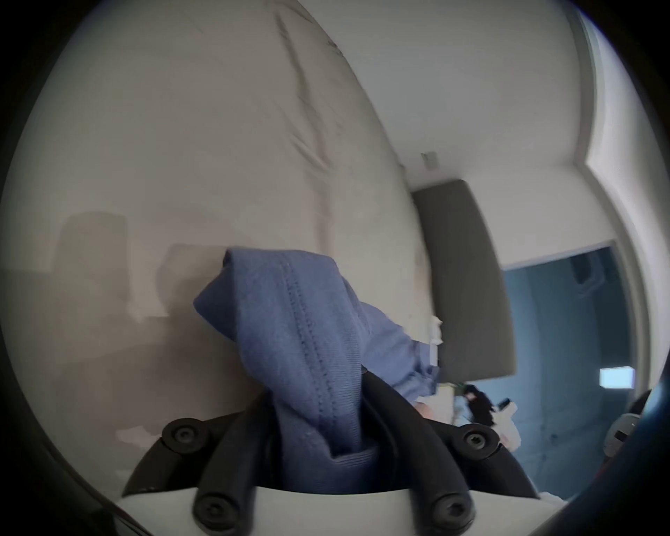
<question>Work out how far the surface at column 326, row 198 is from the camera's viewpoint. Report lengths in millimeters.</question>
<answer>234 mm.</answer>
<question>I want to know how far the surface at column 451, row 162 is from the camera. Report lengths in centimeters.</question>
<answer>125.9 cm.</answer>
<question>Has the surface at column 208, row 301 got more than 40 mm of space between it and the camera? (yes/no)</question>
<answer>Yes.</answer>
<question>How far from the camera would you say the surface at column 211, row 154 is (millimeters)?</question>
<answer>107 mm.</answer>
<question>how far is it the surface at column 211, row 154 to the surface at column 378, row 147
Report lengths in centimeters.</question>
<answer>71.2 cm.</answer>
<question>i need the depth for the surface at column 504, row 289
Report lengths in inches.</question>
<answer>35.4 in.</answer>
